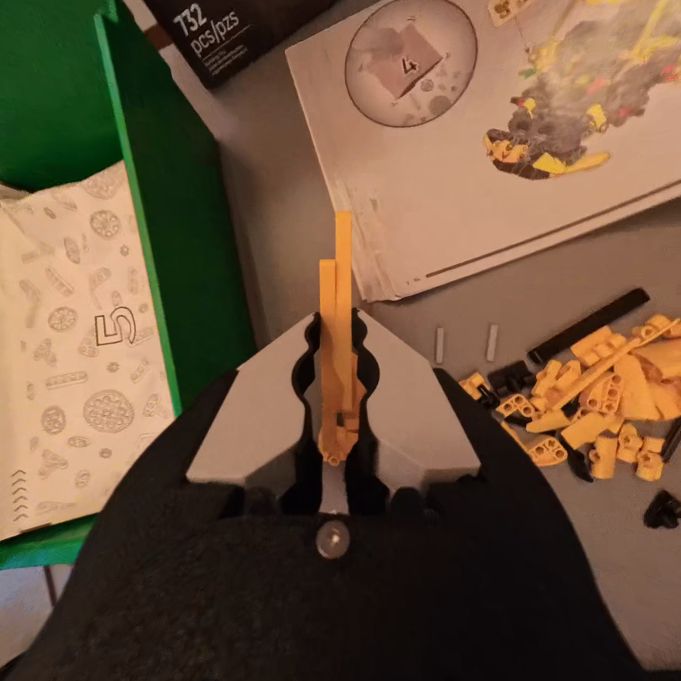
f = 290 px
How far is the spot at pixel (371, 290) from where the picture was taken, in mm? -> ~198 millimeters
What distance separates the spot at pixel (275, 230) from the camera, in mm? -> ~212 millimeters
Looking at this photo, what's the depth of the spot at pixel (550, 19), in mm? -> ~166 millimeters
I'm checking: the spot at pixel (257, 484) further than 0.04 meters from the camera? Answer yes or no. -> Yes
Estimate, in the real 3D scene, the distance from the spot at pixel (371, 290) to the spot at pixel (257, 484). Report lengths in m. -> ~0.156 meters
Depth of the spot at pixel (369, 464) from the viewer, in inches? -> ~3.1 inches
